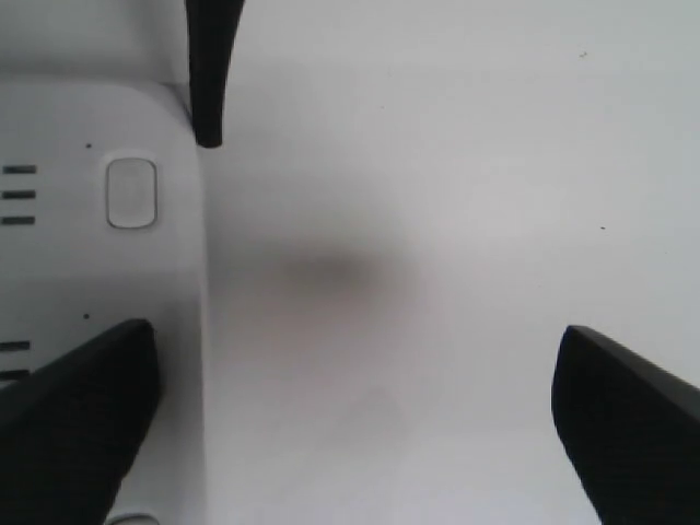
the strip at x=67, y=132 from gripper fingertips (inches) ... 4
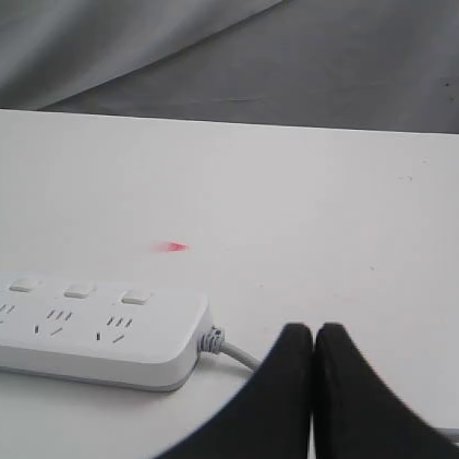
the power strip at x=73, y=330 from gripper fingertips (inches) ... 11
